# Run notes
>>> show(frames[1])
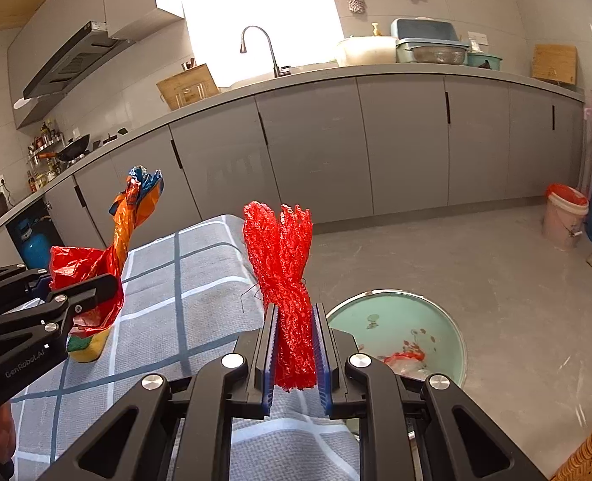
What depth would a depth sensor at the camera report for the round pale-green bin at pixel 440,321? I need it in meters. Looking through the camera, the round pale-green bin at pixel 440,321 is about 0.319 meters away.
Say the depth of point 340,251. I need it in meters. Point 340,251 sits 1.183 meters from the camera.
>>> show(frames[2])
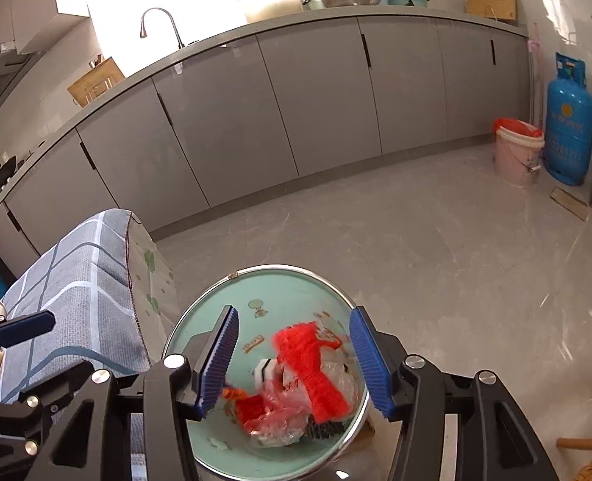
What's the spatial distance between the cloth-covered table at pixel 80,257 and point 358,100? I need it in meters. distance from the cloth-covered table at pixel 80,257 to point 358,100 is roughly 1.077 meters
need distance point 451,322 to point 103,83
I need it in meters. Between point 451,322 and point 103,83, the distance is 1.897 meters.
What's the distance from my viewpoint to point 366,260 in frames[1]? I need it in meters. The depth of point 366,260 in frames[1] is 1.088 meters.
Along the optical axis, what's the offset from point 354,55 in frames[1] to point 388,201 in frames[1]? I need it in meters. The camera's distance to point 388,201 in frames[1] is greater than its distance to point 354,55 in frames[1] by 0.314 meters.
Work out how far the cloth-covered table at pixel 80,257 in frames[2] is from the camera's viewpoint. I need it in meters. Looking through the camera, the cloth-covered table at pixel 80,257 in frames[2] is about 0.265 meters away.
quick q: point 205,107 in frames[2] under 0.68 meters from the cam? Nope.
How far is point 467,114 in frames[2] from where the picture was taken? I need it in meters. Measured from the camera, point 467,114 in frames[2] is 1.043 meters away.
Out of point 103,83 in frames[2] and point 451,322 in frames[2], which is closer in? Of point 451,322 in frames[2] and point 103,83 in frames[2], the one nearer the lens is point 451,322 in frames[2].
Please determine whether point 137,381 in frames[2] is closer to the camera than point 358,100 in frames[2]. Yep.
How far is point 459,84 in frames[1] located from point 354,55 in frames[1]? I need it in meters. Point 459,84 in frames[1] and point 354,55 in frames[1] sit about 0.493 meters from each other.
